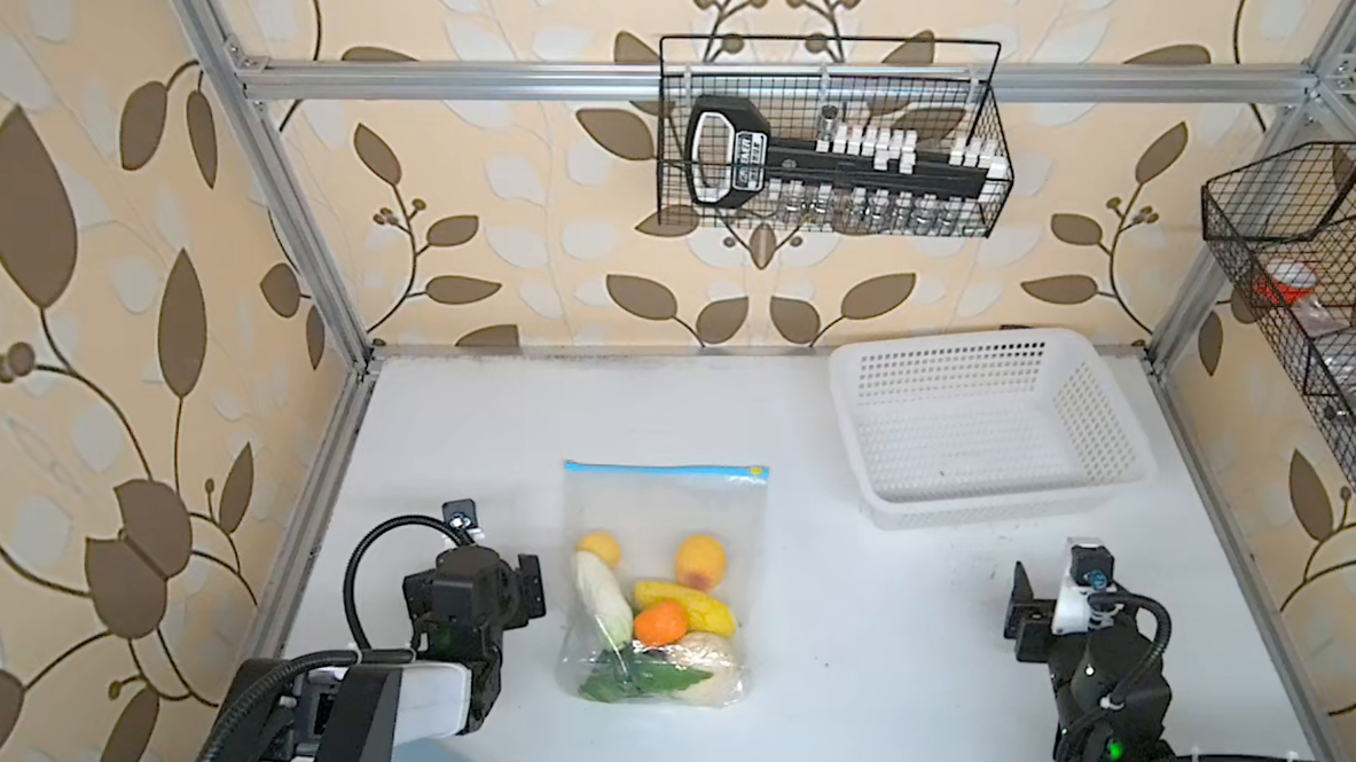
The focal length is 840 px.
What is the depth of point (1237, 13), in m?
0.895
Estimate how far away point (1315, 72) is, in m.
0.919
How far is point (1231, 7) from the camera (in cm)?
88.7
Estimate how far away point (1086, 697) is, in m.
0.697
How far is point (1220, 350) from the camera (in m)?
1.156
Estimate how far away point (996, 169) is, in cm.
84.3
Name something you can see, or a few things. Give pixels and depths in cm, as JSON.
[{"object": "black socket tool set", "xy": [735, 157], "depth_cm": 85.6}, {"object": "red capped item in basket", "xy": [1293, 281], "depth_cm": 82.0}]
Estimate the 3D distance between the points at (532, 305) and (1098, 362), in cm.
76.8
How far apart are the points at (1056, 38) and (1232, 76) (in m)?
0.206
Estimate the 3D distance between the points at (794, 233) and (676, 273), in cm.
16.9
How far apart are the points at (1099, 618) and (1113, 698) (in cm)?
10.6
